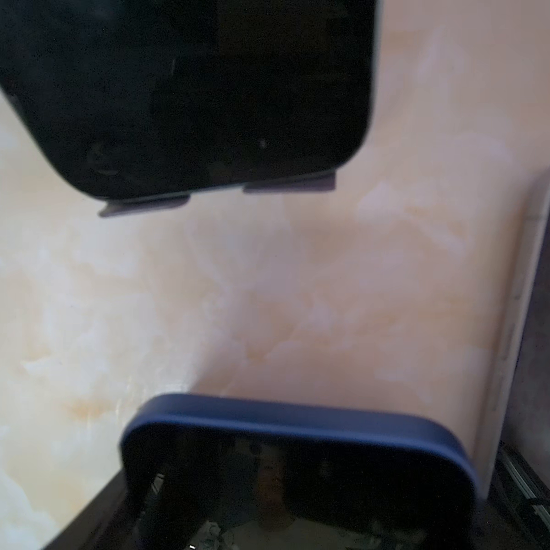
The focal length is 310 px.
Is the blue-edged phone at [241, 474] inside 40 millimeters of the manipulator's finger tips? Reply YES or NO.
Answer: YES.
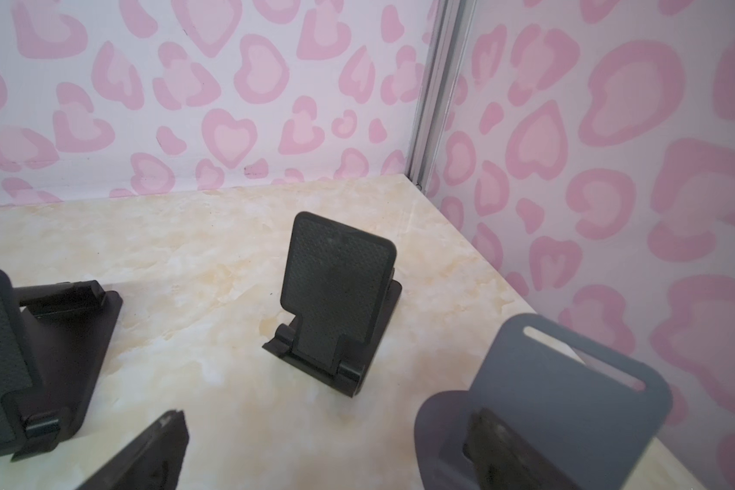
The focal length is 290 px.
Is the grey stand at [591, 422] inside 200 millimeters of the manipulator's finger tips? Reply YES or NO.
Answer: YES.
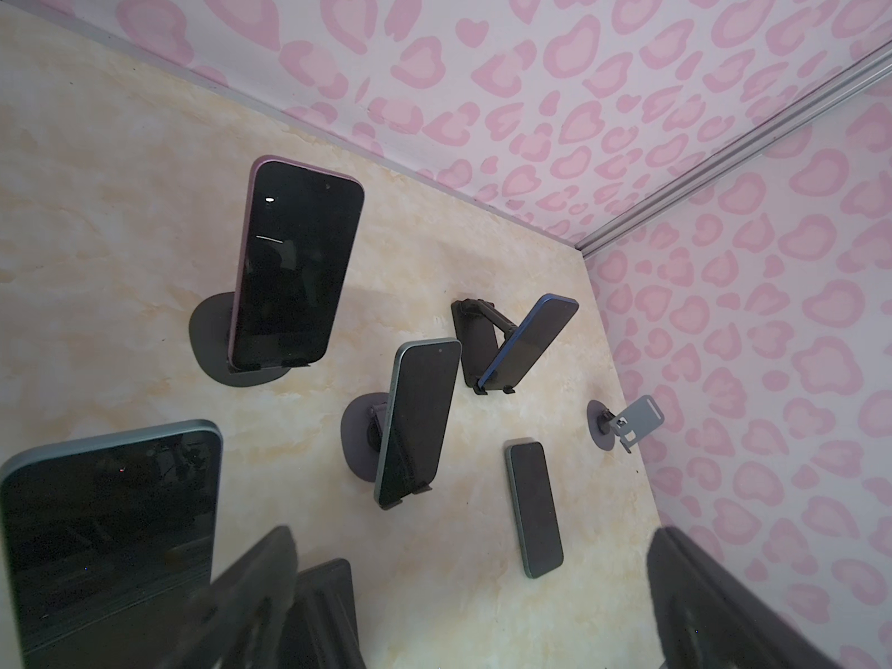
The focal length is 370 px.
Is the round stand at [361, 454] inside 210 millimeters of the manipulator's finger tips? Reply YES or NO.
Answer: NO.
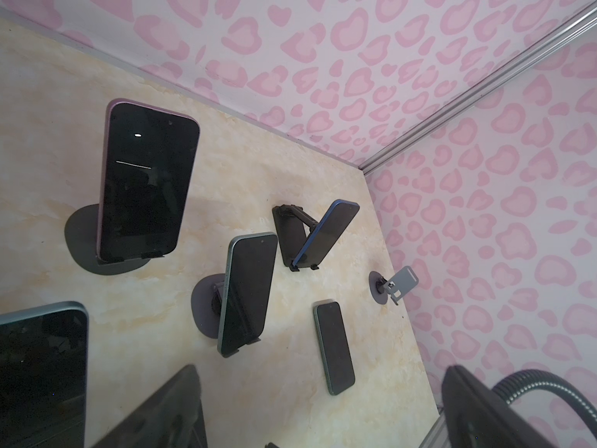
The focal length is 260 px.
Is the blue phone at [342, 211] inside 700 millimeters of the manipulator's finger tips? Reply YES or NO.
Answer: YES.
